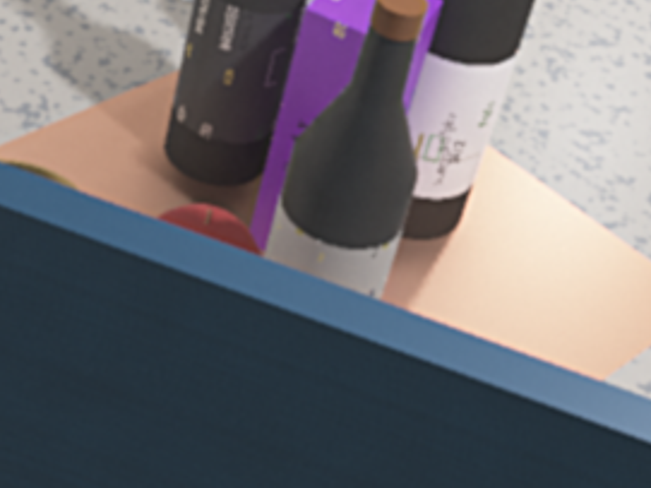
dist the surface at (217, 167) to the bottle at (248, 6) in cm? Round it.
14

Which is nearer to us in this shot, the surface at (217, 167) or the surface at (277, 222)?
surface at (277, 222)

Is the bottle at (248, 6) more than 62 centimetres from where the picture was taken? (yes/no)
yes

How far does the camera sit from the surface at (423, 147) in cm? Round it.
138

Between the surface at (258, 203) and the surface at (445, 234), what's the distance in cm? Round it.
16

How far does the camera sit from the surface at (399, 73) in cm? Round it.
112

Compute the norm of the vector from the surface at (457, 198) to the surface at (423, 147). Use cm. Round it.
6

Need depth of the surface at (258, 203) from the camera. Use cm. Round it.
136

